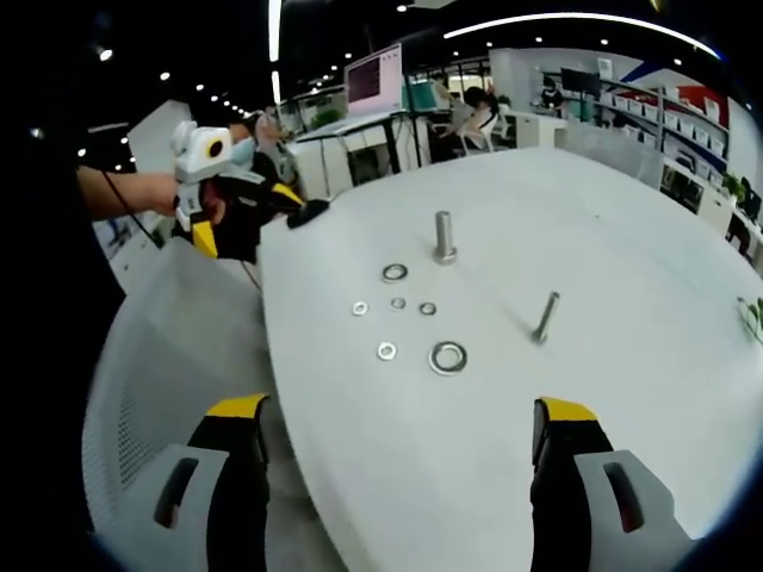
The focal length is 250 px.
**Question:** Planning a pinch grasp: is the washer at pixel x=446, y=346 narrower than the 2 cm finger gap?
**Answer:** no

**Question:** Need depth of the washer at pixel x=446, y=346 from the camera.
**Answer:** Estimated at 22.5 cm.

